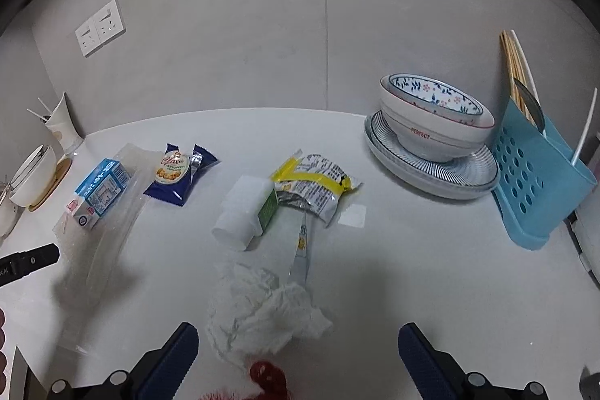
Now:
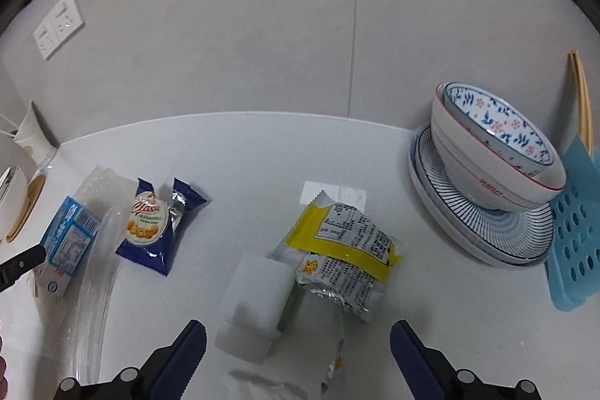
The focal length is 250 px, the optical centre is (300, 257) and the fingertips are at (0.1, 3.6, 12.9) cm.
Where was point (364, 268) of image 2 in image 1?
[322, 184]
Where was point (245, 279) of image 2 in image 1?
[240, 187]
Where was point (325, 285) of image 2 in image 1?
[293, 193]
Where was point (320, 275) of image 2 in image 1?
[292, 190]
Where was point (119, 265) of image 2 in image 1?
[145, 202]
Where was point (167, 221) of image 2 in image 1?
[188, 168]
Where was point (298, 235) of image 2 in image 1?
[280, 174]
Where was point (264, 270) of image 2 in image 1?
[253, 181]
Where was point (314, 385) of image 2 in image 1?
[284, 270]
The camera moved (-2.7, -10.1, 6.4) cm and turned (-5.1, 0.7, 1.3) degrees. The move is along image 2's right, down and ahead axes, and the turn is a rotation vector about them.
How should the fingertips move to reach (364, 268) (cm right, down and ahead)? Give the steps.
Same point in image 1: (322, 184)
Lens distortion: small
Without the rotation = (322, 184) rotated by (5.1, -0.7, -1.3) degrees = (318, 159)
Shift in y = 159 - 268 = -109 px
Pixels from centre = 159 - 257 = -98 px
Depth = (focal length * move down - pixels from centre * move ahead) / shift = (250 * (-10.1) - (-98) * 6.4) / (-109) = (-2525 - (-627.2)) / (-109) = -1897.8 / (-109) = 17.4 cm
Right of the camera = (x - centre x) * depth / focal length = (364 - 300) * 17.4 / 250 = 4.5 cm
Down from the camera = (y - centre y) * depth / focal length = (268 - 257) * 17.4 / 250 = 0.8 cm
Offset = (right, down, depth) - fingertips = (4.5, 0.8, 17.4) - (0.1, 3.6, 12.9) = (4.4, -2.8, 4.5) cm
If I closed now, would that point be between the fingertips? no
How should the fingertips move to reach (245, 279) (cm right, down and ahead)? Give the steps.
Same point in image 1: (240, 187)
Lens distortion: small
Without the rotation = (240, 187) rotated by (5.1, -0.7, -1.3) degrees = (233, 164)
Shift in y = 164 - 279 = -115 px
Pixels from centre = 164 - 257 = -93 px
Depth = (focal length * move down - pixels from centre * move ahead) / shift = (250 * (-10.1) - (-93) * 6.4) / (-115) = (-2525 - (-595.2)) / (-115) = -1929.8 / (-115) = 16.8 cm
Right of the camera = (x - centre x) * depth / focal length = (245 - 300) * 16.8 / 250 = -3.7 cm
Down from the camera = (y - centre y) * depth / focal length = (279 - 257) * 16.8 / 250 = 1.5 cm
Offset = (right, down, depth) - fingertips = (-3.7, 1.5, 16.8) - (0.1, 3.6, 12.9) = (-3.8, -2.1, 3.9) cm
If I closed now, would that point be between the fingertips? no
